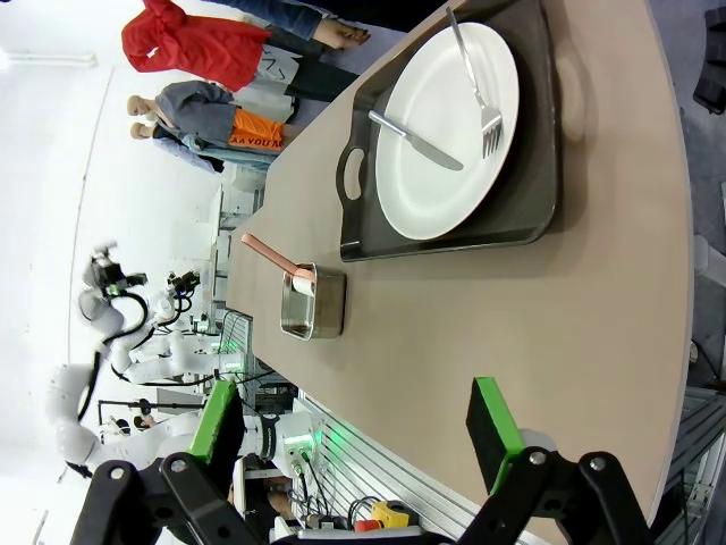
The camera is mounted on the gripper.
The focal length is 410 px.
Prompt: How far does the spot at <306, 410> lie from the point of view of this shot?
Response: The depth is 114.5 centimeters.

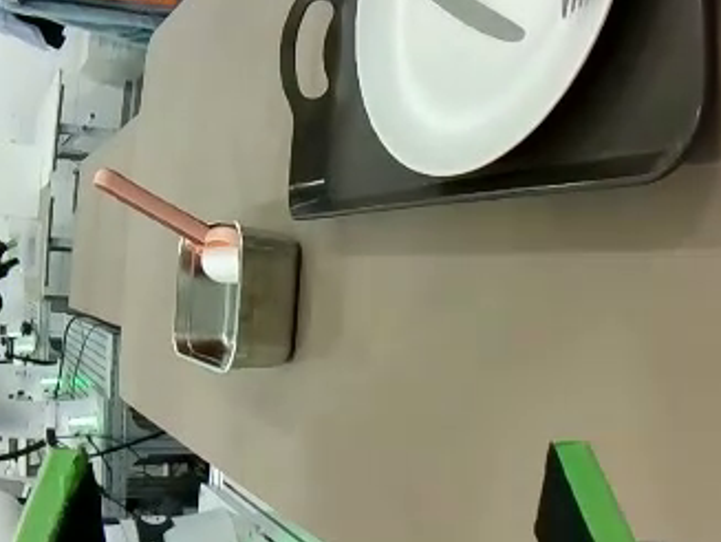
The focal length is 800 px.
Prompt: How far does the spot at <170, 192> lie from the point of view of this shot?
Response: The depth is 103.8 centimeters.

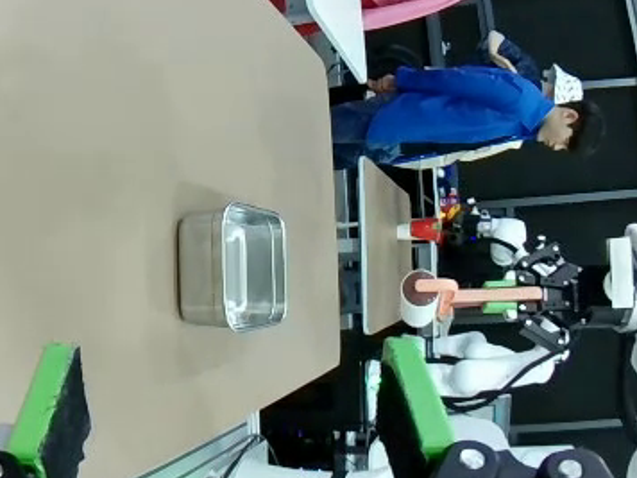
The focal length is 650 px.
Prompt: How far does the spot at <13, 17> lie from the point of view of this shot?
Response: The depth is 39.4 centimeters.

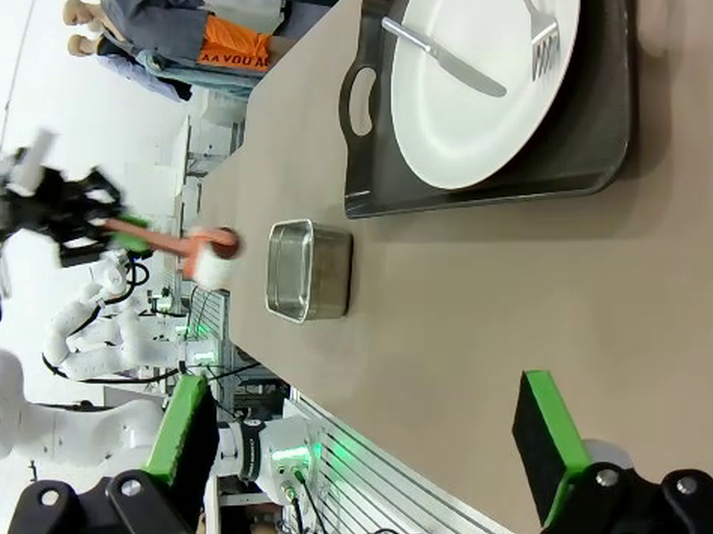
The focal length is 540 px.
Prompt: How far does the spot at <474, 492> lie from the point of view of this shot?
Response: The depth is 42.1 centimeters.

